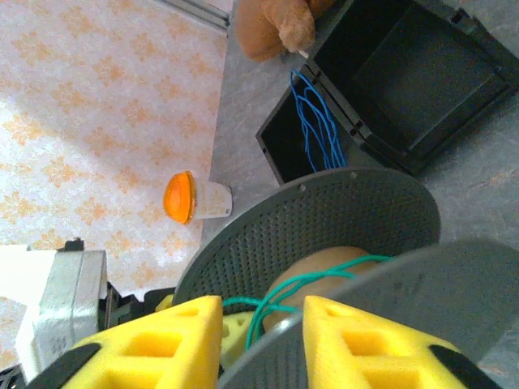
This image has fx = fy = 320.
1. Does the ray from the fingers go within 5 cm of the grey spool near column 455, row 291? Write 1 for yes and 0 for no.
0
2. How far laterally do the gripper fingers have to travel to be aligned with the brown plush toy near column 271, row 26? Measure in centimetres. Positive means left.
-1.1
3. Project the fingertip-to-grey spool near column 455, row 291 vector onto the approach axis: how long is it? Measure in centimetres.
3.5
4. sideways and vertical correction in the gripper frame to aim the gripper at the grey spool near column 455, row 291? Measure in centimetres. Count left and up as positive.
[-8.3, -2.6]
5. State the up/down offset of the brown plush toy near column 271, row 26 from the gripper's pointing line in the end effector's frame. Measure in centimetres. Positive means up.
+8.8
